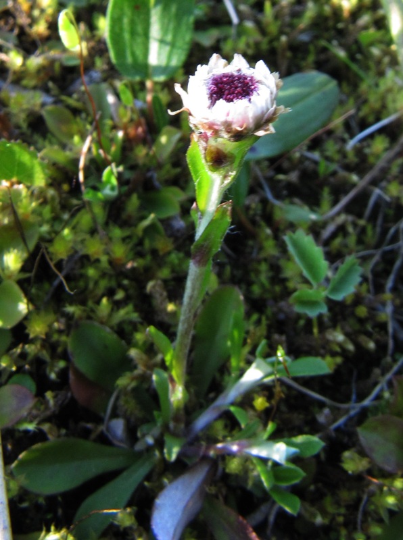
Looking through the camera, the oval green leaf at (66, 464) is about 0.120m away.
To fit around the oval green leaf at (66, 464), the fingers should spread 0.008m.
